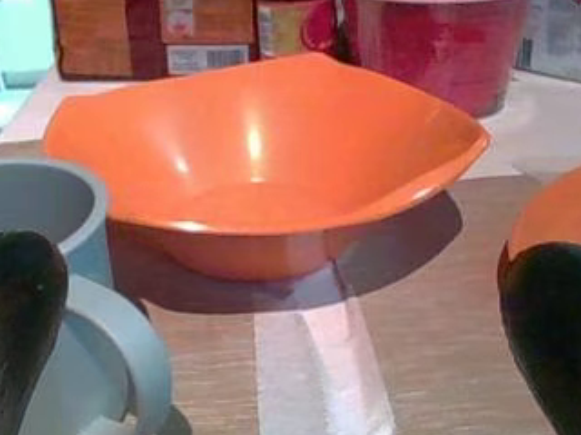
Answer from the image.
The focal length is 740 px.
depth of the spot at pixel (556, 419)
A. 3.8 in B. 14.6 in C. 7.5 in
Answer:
A.
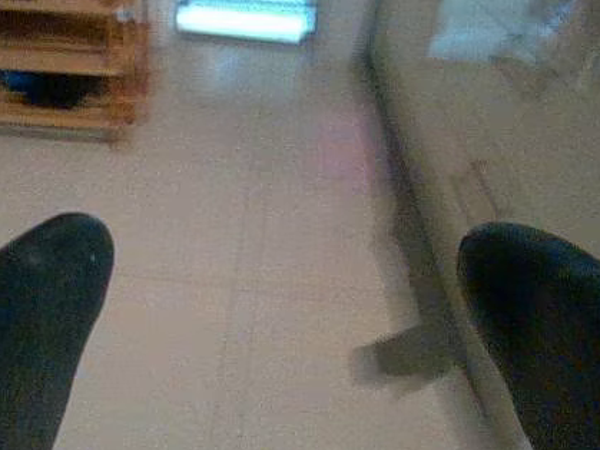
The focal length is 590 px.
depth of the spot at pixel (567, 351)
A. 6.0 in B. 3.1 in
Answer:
B.
